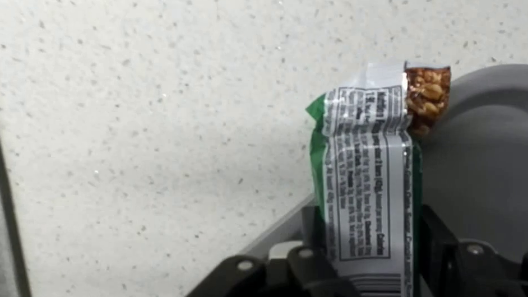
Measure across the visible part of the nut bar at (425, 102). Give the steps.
Physical size ≈ 1.6 cm
Opposite edges: (405, 103), (448, 102)
Size in the image = √((448 − 405)² + (103 − 102)²) = 43 px
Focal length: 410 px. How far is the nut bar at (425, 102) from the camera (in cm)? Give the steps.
Distance = focal length × physical size ÷ size in the image = 410 × 1.6 ÷ 43 = 15.3 cm
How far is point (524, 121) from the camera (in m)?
0.215
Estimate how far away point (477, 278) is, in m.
0.105
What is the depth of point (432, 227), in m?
0.146
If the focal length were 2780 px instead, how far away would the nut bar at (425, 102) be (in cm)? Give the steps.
Distance = focal length × physical size ÷ size in the image = 2780 × 1.6 ÷ 43 = 103.4 cm
